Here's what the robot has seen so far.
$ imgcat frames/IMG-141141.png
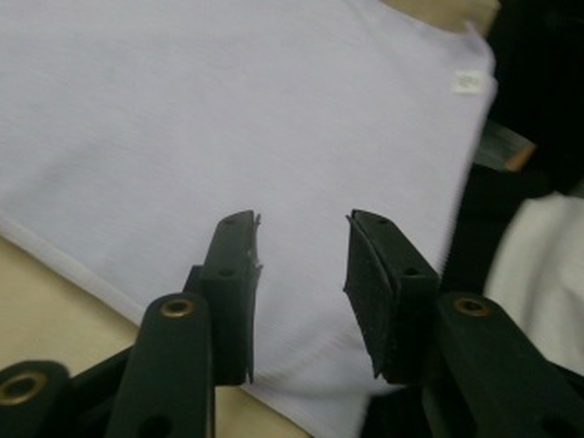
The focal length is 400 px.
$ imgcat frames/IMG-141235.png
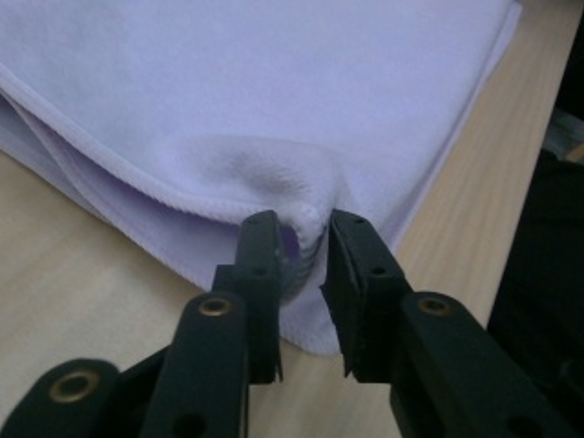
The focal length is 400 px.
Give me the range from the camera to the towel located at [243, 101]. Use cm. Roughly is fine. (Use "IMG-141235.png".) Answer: 19cm
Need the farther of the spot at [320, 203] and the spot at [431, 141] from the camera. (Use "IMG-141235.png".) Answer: The spot at [431, 141]
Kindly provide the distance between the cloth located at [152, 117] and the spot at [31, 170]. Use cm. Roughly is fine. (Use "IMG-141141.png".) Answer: 7cm
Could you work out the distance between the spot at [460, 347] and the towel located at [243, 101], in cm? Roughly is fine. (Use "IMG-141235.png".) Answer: 16cm
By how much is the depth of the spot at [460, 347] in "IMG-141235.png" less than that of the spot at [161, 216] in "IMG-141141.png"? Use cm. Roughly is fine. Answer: 13cm
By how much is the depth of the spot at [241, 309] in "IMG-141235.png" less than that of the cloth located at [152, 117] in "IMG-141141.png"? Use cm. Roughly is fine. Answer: 15cm
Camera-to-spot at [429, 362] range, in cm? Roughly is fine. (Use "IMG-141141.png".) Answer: 8cm
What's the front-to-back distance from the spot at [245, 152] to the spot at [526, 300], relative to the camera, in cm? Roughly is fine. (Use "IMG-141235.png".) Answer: 13cm
